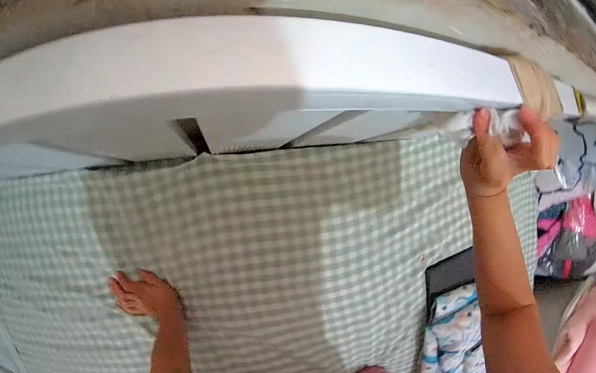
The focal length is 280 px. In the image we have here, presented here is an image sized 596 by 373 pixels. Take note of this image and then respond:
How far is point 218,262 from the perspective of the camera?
19.61 inches

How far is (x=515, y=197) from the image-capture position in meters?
0.69

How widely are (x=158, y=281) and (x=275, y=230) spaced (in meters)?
0.26

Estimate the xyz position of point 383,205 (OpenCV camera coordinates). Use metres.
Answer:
(0.177, 0.041, 0.566)

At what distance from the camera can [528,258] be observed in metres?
0.72

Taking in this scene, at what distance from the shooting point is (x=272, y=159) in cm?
49.0

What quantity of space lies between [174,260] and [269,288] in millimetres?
189

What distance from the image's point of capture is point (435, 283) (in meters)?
0.61

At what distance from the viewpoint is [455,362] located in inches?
20.75

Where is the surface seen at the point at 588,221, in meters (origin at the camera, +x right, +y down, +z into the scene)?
(1.122, 0.175, 0.632)

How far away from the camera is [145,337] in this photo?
457 millimetres

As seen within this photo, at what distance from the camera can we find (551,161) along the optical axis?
0.16 metres

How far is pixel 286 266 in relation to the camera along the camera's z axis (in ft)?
1.71

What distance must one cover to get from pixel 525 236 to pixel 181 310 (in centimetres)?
103.9

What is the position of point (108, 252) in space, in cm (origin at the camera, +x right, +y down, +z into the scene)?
(-37.0, 13.2, 44.0)

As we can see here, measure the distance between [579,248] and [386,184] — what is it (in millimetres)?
987
